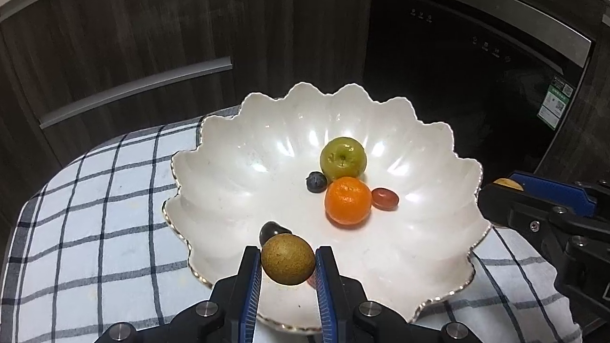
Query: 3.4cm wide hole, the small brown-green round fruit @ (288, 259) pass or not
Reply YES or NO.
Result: YES
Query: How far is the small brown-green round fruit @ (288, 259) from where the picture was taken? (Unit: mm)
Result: 110mm
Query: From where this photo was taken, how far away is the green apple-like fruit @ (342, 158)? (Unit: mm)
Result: 275mm
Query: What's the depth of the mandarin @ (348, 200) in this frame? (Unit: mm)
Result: 249mm
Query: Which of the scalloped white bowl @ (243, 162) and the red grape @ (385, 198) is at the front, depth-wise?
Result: the red grape
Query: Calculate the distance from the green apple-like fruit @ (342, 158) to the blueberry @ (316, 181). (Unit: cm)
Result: 3.7cm
